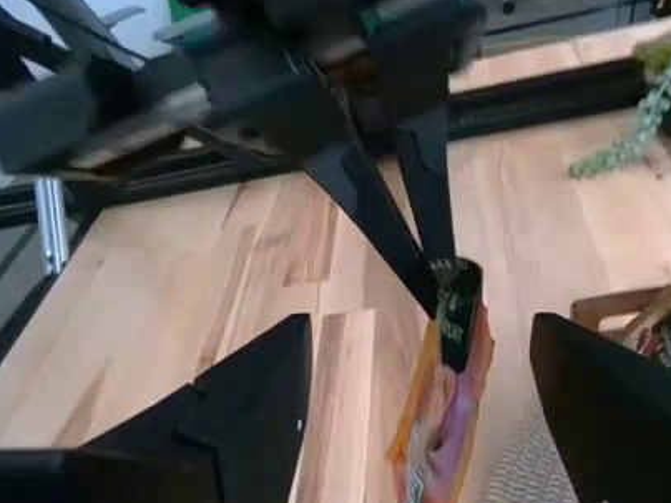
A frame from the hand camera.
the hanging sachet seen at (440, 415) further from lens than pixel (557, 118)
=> No.
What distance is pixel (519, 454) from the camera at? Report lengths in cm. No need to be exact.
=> About 31 cm.
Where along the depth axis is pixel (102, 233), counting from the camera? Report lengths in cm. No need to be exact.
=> About 65 cm.
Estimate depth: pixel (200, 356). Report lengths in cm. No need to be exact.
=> About 45 cm.
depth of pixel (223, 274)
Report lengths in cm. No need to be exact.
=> About 52 cm.
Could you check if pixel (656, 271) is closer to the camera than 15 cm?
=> No.
